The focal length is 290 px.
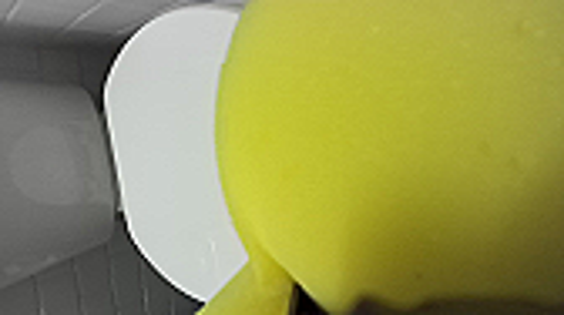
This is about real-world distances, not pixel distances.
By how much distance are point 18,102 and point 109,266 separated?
48.8cm

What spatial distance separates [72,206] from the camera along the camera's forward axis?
21.77 inches

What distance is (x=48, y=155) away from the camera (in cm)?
52.7

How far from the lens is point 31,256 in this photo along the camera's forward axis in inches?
20.60

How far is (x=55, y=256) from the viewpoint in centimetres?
56.1

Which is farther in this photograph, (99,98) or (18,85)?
(99,98)

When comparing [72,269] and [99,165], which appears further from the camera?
[72,269]

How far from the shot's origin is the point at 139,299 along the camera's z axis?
87.2cm

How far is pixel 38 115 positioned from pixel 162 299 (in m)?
0.666

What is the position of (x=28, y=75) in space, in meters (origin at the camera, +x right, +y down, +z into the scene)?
(-0.537, -0.186, 0.636)

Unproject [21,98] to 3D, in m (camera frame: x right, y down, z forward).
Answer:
(-0.454, -0.111, 0.524)

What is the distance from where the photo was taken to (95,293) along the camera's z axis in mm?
783

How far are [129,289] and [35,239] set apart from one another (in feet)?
1.332

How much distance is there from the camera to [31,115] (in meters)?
0.523

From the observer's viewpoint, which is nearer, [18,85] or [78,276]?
[18,85]

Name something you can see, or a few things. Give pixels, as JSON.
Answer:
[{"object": "lid", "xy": [172, 152]}, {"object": "sponge", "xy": [394, 152]}]

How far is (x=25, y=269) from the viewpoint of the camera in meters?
0.526

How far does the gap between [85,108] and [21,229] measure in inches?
9.61
